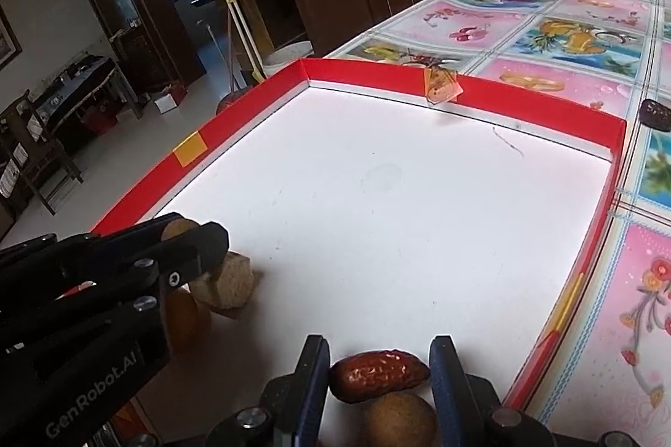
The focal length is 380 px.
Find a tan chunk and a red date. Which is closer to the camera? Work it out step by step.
Tan chunk: at (224, 291), depth ≈ 15.5 cm
Red date: at (371, 374), depth ≈ 11.6 cm
Compare the depths: 11.6 < 15.5
Closer: red date
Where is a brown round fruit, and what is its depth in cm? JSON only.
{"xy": [401, 427], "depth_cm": 10.4}
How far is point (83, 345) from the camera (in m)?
0.07
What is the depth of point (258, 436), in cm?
7.2
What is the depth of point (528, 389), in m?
0.11
